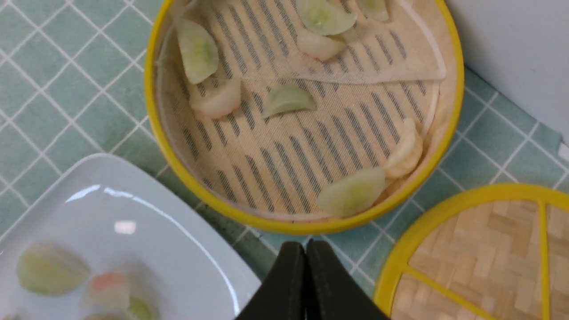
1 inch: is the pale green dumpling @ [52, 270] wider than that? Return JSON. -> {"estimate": true}
